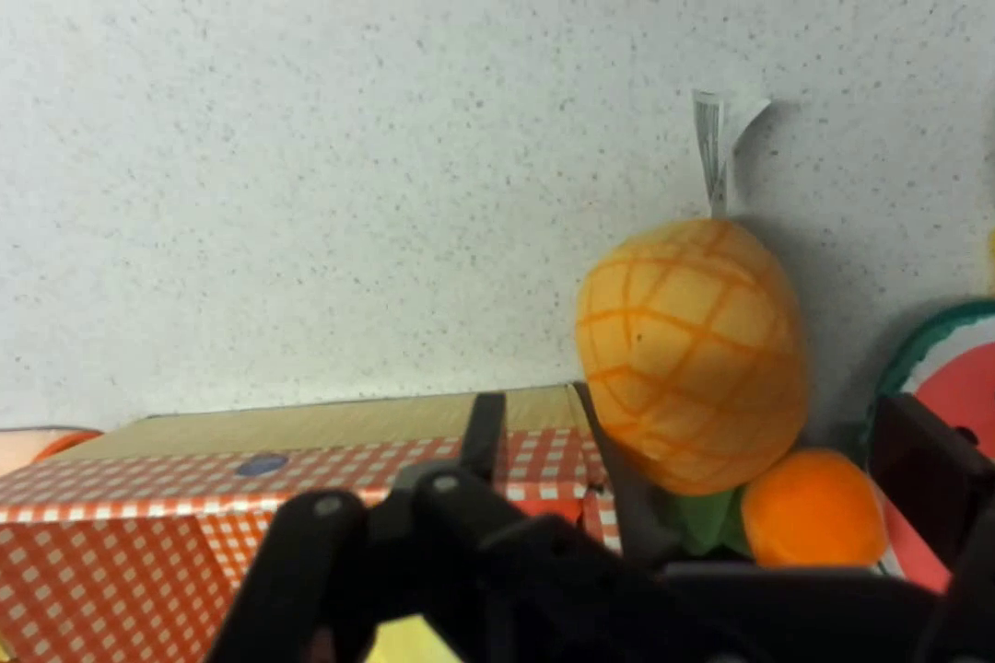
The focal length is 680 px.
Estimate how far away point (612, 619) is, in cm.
7.9
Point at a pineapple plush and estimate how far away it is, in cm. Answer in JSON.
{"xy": [686, 325], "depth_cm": 20.5}
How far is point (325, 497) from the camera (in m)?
0.109
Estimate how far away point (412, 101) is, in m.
0.259
